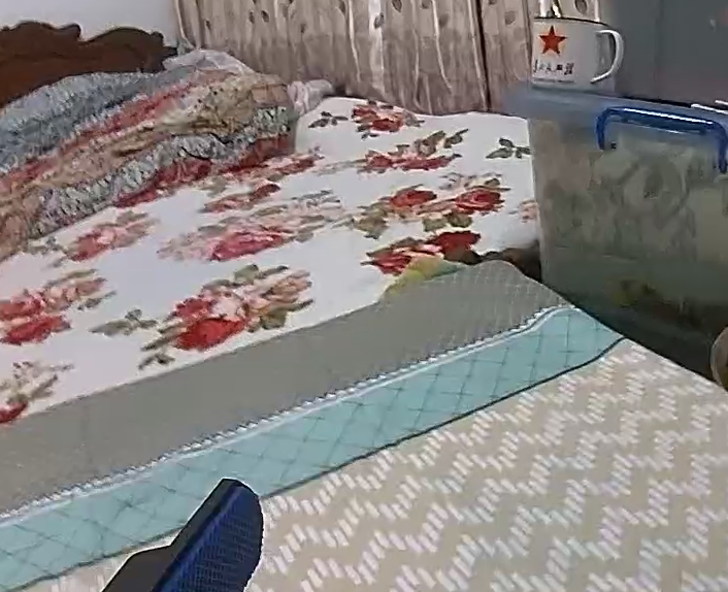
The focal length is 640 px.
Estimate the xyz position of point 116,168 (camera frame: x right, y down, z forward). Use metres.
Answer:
(-0.651, -0.320, 1.524)

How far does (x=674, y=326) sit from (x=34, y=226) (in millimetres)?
1356

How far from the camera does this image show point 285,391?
0.55 m

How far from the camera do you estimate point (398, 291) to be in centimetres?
76.1

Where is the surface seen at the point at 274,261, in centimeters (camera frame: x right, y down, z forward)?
(-14.3, -5.4, 100.3)

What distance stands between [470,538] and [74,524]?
0.942 feet

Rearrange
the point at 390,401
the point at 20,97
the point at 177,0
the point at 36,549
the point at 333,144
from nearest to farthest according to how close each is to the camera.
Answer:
the point at 36,549 < the point at 390,401 < the point at 333,144 < the point at 20,97 < the point at 177,0

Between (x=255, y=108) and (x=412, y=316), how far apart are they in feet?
3.84

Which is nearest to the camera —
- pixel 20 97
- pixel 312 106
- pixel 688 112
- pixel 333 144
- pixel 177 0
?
pixel 688 112

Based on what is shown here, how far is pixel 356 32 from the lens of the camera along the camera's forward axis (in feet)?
5.80

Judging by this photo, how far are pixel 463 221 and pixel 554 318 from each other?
46.6cm

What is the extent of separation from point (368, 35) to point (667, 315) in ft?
4.47

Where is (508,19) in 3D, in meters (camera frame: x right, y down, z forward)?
(0.322, -0.674, 1.402)

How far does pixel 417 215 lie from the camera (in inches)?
42.33

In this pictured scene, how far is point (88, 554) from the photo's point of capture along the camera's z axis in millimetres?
382

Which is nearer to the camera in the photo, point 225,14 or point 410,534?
point 410,534

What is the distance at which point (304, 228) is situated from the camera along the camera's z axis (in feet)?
3.71

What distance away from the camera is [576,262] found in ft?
2.58

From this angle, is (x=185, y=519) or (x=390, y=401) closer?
(x=185, y=519)

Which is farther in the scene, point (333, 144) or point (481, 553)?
point (333, 144)

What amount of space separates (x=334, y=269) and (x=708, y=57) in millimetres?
582

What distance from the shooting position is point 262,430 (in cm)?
49.6

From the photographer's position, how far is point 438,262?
774 mm
